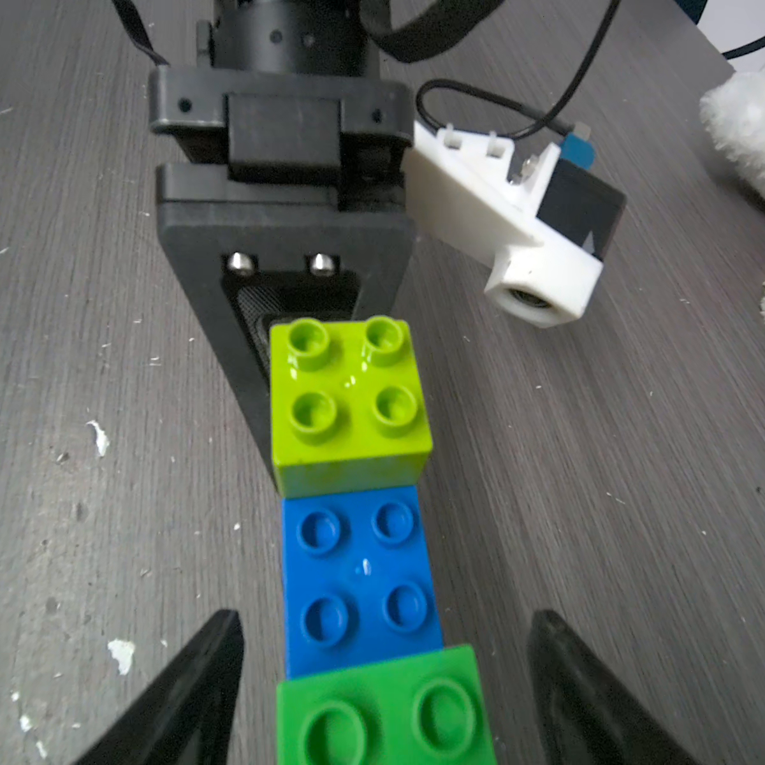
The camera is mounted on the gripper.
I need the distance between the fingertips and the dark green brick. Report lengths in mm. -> 30
